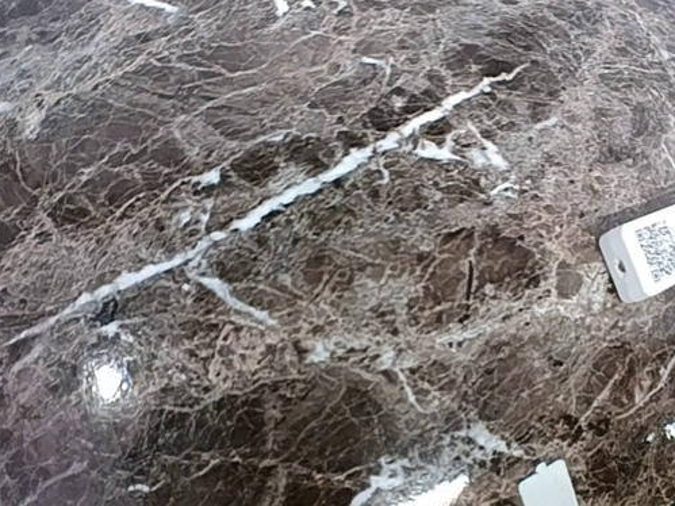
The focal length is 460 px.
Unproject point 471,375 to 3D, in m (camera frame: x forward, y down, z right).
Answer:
(0.172, 0.048, 0.052)

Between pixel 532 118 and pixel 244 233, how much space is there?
15.0 cm

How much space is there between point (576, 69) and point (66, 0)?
29.1cm

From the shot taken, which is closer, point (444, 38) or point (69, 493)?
point (69, 493)

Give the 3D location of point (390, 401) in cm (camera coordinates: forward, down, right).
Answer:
(16.5, 5.5, 1.9)

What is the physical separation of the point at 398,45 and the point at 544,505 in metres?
0.222

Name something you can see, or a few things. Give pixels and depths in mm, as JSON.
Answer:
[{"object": "table", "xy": [280, 294], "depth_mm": 172}]

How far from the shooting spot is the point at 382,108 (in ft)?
0.662

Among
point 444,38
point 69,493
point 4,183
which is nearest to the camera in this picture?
point 69,493

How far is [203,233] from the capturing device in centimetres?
17.6

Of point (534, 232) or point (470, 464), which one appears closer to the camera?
point (470, 464)

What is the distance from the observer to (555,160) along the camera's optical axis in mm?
207

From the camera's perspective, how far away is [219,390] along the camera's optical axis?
0.523 ft

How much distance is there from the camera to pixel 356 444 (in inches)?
6.27

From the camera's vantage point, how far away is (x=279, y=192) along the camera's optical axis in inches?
7.25

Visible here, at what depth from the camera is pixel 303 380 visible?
164 millimetres

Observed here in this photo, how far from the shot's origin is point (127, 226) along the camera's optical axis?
173 mm

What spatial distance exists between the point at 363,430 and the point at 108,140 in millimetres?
160
